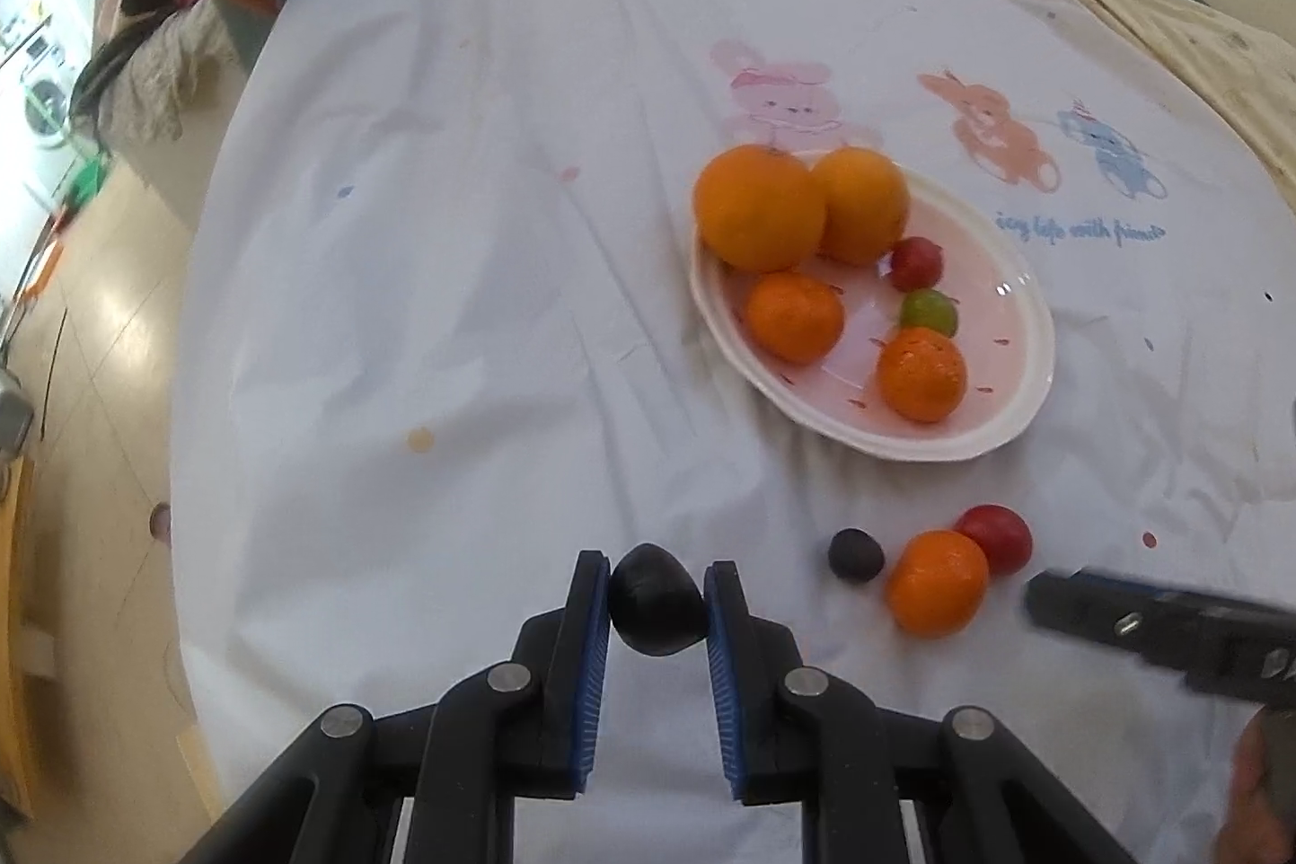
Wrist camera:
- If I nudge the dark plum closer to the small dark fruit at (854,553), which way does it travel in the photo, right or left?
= right
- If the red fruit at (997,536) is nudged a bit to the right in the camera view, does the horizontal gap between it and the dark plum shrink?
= no
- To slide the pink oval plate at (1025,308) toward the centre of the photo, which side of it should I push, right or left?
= right
